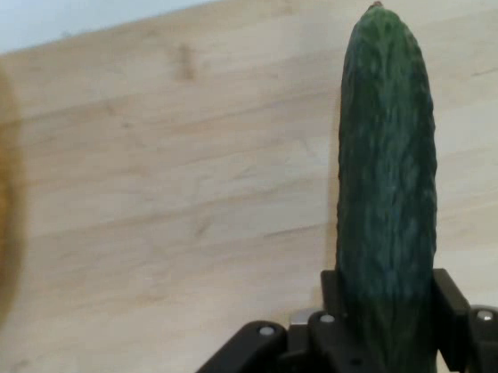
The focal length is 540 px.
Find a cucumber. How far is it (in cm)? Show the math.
Location: (387, 227)
Edge pixels: (338, 193), (436, 193)
Apparent size = 436 − 338 = 98 px
Real size ≈ 3.0 cm
Distance = focal length × real size ÷ apparent size = 540 × 3.0 ÷ 98 = 16.5 cm
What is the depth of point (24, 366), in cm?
29.7
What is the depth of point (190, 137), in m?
0.299
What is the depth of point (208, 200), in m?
0.292
